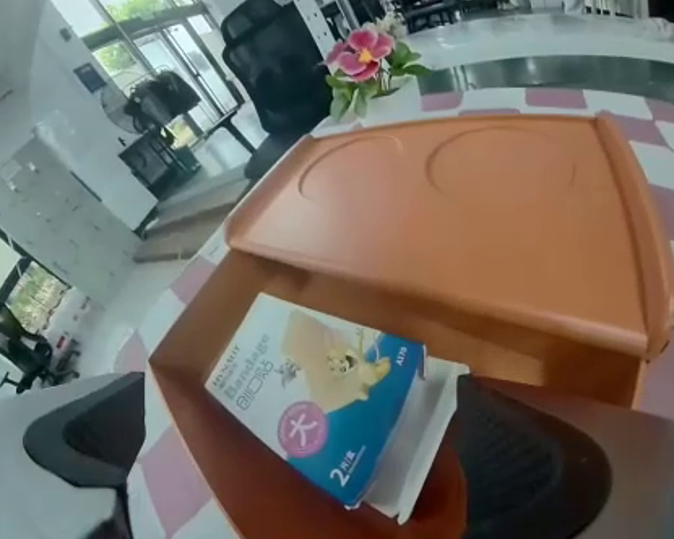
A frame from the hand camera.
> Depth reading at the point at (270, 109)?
116.5 cm
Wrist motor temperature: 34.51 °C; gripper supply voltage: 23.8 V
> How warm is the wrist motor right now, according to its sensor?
34.51 °C
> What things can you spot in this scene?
I can see an open container with packaging inside, a checkered tablecloth, a flower, a black office chair, a fan, glass doors and the dark fingers of a gripper.
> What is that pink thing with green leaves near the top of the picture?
It's a pink flower with green leaves, standing on the table.
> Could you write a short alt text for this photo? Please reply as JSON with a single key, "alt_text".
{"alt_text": "A robot gripper's view of an open orange box holding a blue and white bandage package, on a checkered tablecloth in a bright room."}
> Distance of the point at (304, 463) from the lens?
10.8 cm
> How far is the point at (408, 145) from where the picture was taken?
16.2 cm
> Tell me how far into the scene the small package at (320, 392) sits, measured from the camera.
12.7 cm
